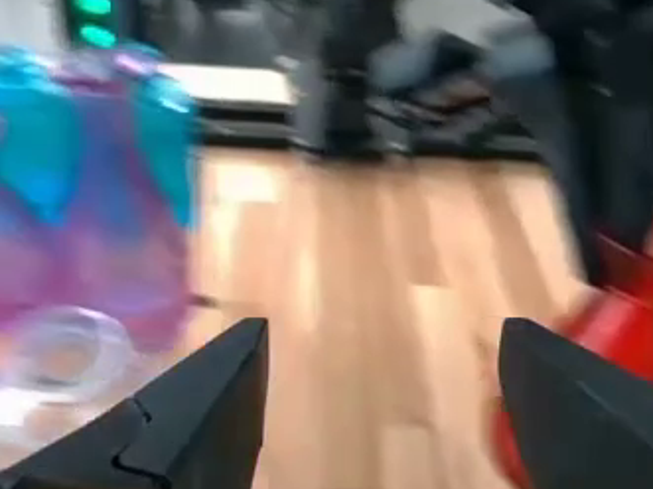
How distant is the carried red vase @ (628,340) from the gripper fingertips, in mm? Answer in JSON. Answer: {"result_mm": 128}
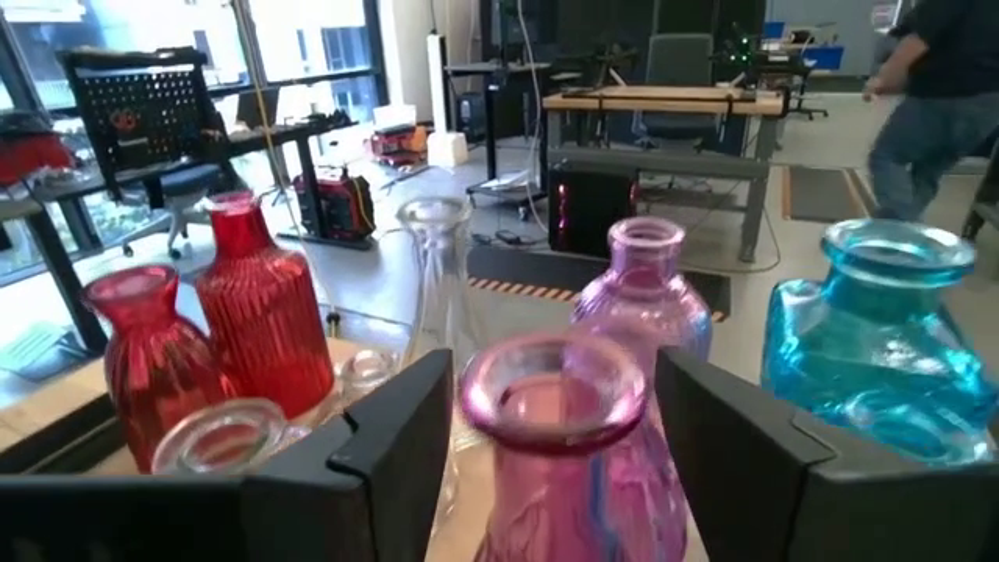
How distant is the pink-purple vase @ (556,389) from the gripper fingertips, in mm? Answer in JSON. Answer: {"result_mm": 12}
